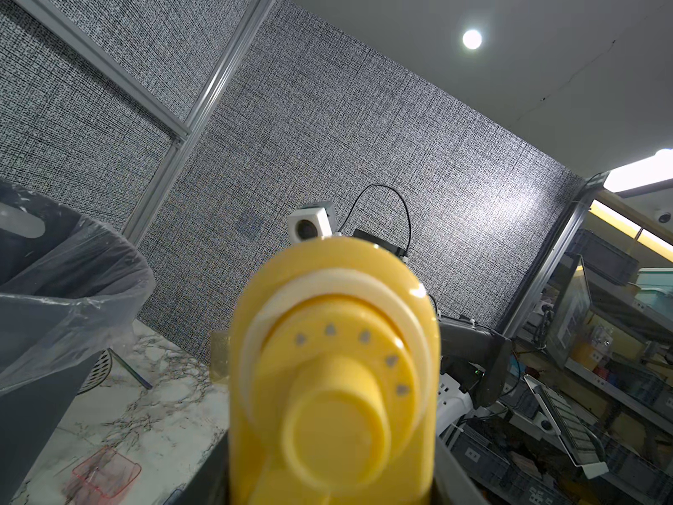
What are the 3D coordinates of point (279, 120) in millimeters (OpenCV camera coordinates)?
(-157, -337, 772)

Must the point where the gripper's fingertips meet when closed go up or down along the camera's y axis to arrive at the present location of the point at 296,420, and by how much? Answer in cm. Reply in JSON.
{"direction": "up", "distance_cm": 2.3}

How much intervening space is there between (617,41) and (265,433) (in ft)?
6.500

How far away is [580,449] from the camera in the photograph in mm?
589

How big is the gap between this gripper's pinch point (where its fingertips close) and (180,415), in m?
0.548

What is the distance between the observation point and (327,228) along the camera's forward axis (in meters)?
0.249

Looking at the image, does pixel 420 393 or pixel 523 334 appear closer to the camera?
pixel 420 393

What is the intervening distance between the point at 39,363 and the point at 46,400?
0.125ft

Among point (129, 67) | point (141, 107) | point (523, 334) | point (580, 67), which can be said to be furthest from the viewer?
point (580, 67)

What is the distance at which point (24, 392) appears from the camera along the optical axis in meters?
0.161

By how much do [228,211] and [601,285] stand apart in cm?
201.1

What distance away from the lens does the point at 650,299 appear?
1.729 metres

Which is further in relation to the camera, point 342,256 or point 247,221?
point 247,221

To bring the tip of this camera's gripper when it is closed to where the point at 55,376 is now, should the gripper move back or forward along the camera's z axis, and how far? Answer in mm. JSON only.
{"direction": "forward", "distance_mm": 72}

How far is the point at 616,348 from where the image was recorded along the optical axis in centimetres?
198.7

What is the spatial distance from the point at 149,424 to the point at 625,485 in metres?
2.342

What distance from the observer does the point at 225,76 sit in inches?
29.96

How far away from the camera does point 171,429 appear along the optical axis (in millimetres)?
466

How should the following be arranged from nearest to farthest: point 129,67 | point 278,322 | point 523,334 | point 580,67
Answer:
point 278,322 → point 129,67 → point 523,334 → point 580,67

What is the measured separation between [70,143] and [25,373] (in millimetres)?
557

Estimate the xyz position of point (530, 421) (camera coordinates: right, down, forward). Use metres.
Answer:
(0.510, 0.417, 0.762)

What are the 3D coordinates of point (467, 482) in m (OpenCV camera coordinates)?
(0.033, 0.055, 0.073)

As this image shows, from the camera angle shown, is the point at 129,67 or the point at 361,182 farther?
the point at 361,182

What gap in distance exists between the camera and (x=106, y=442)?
382mm

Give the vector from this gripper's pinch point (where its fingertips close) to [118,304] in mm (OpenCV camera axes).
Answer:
(-152, -17, 99)

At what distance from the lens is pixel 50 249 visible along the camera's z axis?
27.9 centimetres

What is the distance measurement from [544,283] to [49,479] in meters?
0.980
